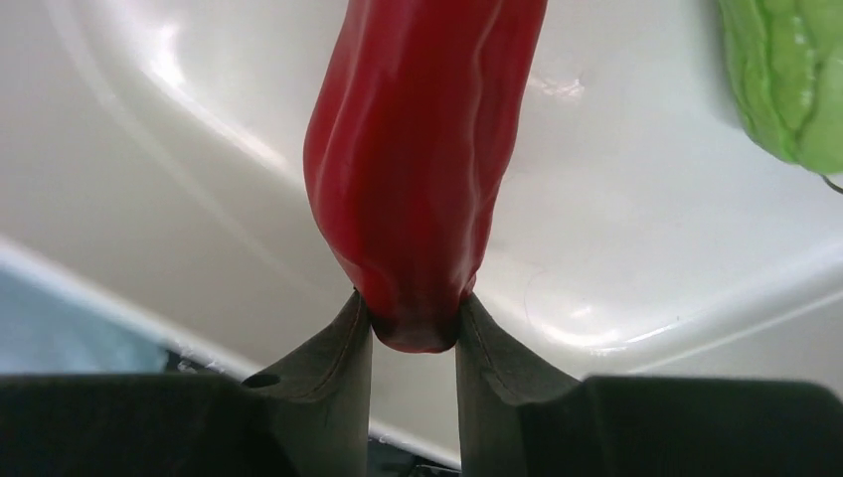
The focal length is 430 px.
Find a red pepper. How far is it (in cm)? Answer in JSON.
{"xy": [411, 139], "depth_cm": 8.0}
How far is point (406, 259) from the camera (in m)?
0.098
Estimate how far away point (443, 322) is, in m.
0.123
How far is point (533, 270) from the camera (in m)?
0.221
